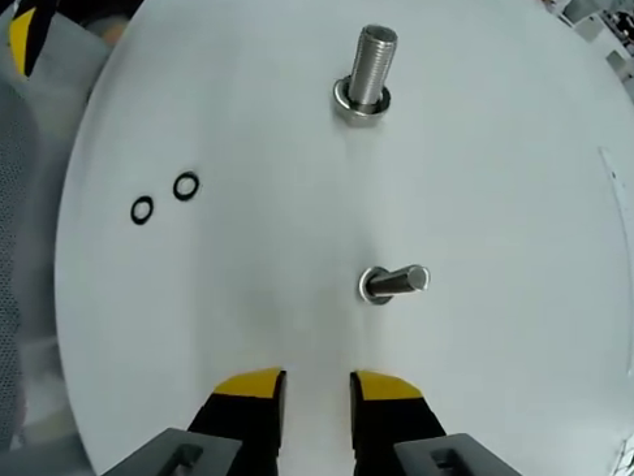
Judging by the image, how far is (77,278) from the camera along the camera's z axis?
135mm

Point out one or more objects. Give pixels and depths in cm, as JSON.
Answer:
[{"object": "large upright bolt", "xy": [365, 63], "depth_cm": 12.0}, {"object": "small upright bolt", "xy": [397, 281], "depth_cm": 9.8}]

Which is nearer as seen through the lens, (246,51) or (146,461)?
(146,461)

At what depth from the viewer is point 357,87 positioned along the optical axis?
140mm

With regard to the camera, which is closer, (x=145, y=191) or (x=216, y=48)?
(x=145, y=191)

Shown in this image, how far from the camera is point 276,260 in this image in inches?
5.67

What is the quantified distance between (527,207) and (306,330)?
0.591 ft

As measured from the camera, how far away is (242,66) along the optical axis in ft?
0.573

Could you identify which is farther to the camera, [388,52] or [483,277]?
[483,277]

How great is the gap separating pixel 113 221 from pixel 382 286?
0.545 feet

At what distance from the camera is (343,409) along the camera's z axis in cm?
12.8

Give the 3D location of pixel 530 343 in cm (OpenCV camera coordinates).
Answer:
(15.0, 7.1, 14.0)

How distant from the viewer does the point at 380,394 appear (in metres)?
0.077

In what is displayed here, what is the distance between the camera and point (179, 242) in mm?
144

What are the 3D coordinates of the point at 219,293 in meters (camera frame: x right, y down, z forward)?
(-0.052, 0.029, 0.139)

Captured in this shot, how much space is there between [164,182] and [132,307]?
7.9cm

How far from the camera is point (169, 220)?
0.146m

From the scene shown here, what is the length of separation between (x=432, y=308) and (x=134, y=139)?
0.739 ft
